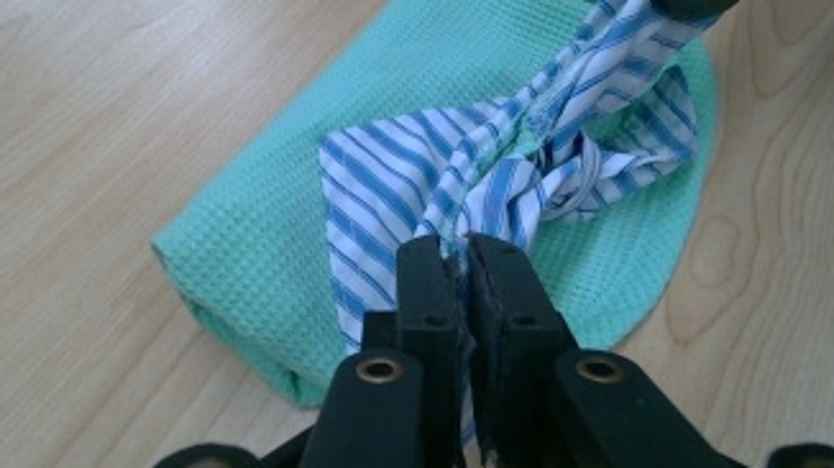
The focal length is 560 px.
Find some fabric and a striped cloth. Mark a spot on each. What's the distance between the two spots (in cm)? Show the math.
Fabric: at (482, 16), depth ≈ 19.5 cm
Striped cloth: at (425, 159), depth ≈ 15.9 cm
Difference in the image plane ≈ 6.1 cm
Depth difference = 19.5 - 15.9 = 3.6 cm
Straight-line distance = √(difference in the image plane² + depth difference²) = √(6.1² + 3.6²) = 7.1 cm
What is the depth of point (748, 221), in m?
0.164
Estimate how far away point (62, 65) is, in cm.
21.7
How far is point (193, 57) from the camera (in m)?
0.214
